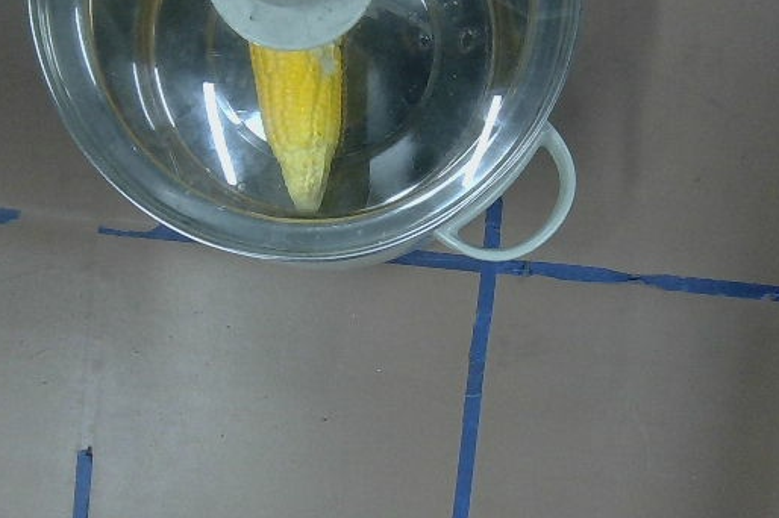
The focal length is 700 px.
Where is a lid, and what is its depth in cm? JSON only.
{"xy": [340, 149], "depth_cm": 39.7}
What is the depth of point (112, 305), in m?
0.454
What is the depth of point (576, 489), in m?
0.454
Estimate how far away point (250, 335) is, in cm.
45.3
